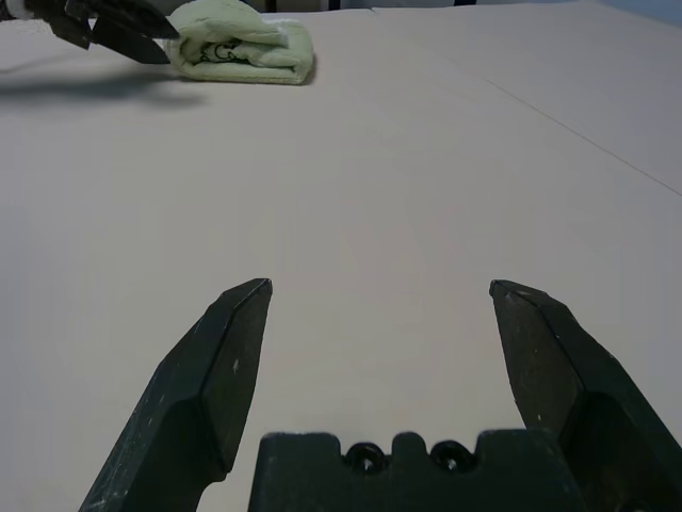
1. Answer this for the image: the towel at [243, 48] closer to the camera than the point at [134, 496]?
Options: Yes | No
No
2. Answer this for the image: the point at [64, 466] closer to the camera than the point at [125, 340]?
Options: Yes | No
Yes
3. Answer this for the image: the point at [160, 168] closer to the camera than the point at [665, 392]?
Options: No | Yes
No
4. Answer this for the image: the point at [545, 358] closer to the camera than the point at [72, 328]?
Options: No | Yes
Yes
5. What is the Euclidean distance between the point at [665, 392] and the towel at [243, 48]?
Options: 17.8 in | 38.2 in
17.8 in
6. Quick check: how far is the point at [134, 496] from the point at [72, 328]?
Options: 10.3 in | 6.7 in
6.7 in
